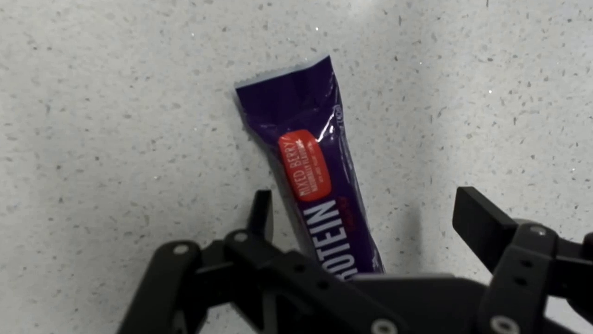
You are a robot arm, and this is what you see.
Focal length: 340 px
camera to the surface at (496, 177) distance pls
19.4 centimetres
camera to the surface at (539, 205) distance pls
20.0 centimetres
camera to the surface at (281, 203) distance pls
18.6 centimetres
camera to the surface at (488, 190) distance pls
19.5 centimetres
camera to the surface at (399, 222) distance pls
19.4 centimetres
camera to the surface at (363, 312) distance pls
7.3 centimetres
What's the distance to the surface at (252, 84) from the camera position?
16.0 centimetres
